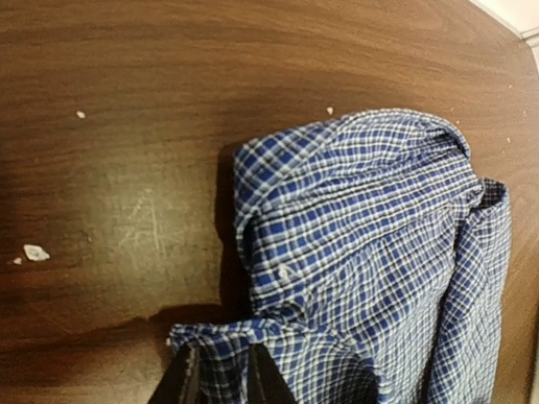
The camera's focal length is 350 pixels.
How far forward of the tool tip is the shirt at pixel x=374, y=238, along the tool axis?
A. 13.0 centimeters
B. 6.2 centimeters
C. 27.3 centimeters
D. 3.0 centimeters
B. 6.2 centimeters
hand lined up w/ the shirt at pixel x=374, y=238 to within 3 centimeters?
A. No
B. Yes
A. No
